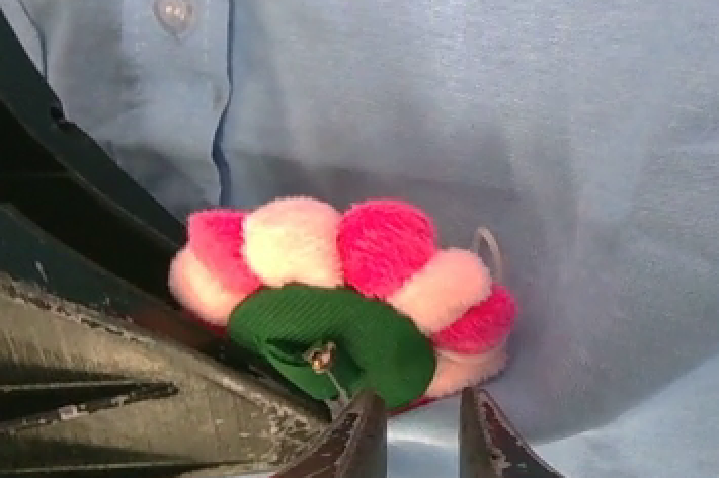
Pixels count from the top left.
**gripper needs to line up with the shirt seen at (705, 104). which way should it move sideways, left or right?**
Right.

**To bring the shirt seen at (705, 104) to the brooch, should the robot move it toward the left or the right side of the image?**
Left.

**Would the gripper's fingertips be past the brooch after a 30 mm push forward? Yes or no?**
Yes.

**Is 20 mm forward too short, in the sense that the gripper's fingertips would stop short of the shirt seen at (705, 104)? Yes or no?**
Yes.

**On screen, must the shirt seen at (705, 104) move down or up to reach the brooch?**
Down.

